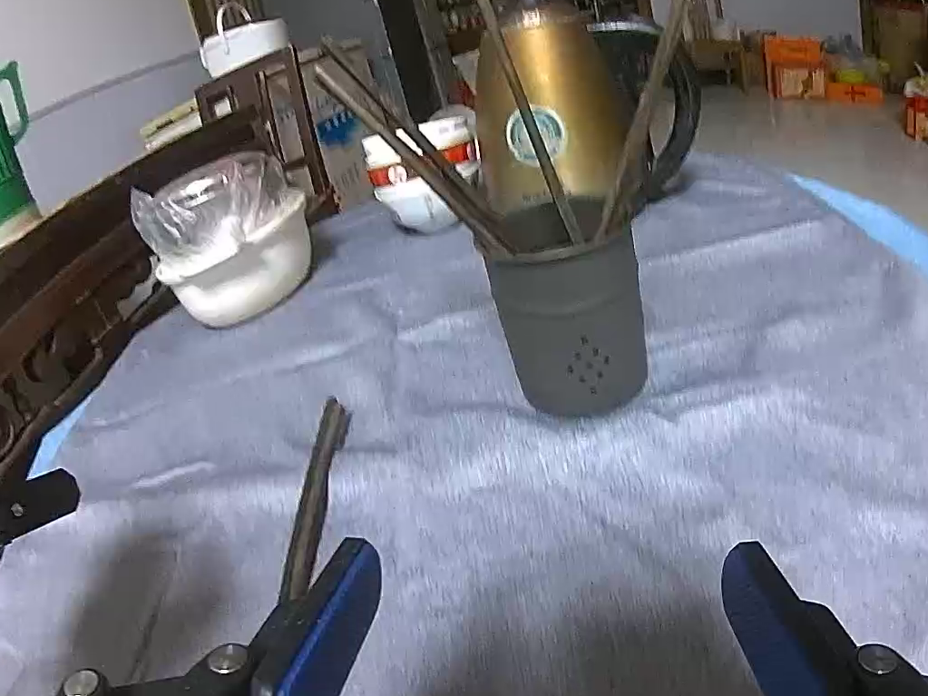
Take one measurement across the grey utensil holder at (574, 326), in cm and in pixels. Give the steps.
Actual size: about 11.5 cm
Edge pixels: (551, 205), (587, 415)
Size in pixels = sqrt((587 - 551)^2 + (415 - 205)^2) = 213 px
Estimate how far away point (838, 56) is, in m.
3.04
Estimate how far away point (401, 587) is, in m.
0.23
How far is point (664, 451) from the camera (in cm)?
26.1
